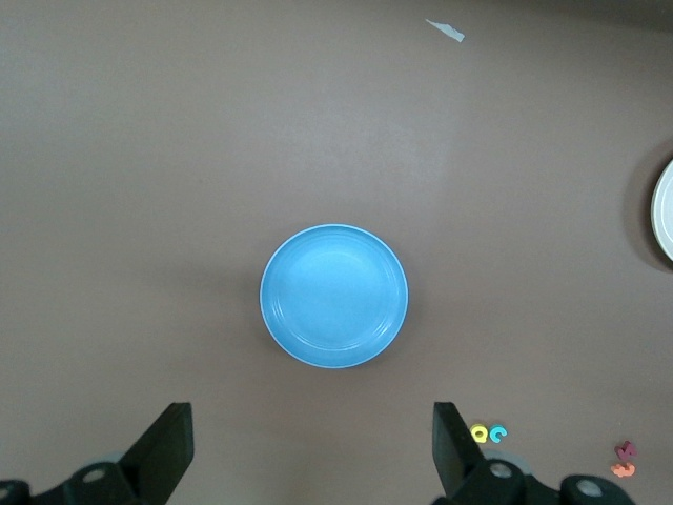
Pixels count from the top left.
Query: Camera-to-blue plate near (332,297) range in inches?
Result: 22.2
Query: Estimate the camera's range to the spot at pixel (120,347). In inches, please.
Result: 22.8
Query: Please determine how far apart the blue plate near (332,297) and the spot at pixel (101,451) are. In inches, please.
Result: 16.4
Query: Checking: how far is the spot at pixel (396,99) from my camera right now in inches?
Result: 21.1
